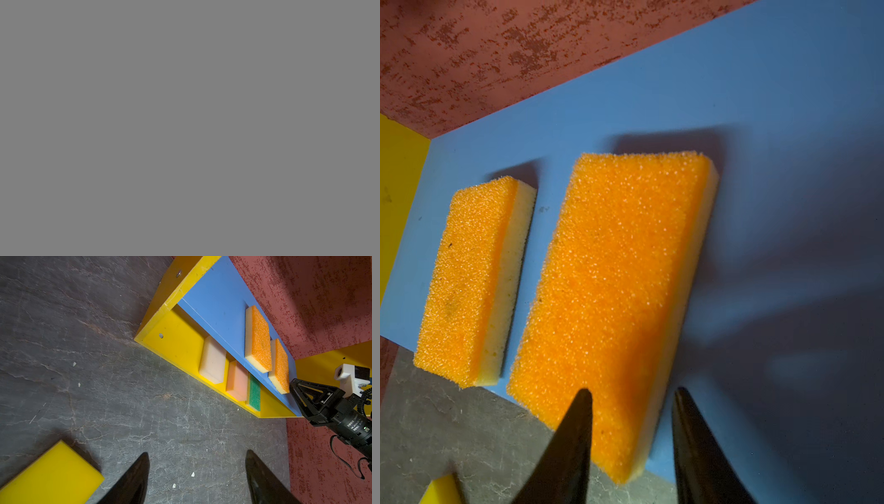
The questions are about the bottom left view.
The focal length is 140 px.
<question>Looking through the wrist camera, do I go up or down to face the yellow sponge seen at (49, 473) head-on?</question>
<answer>It has to go down to point at the yellow sponge seen at (49, 473).</answer>
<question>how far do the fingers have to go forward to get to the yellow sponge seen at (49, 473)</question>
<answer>About 1.4 in, forward only.</answer>
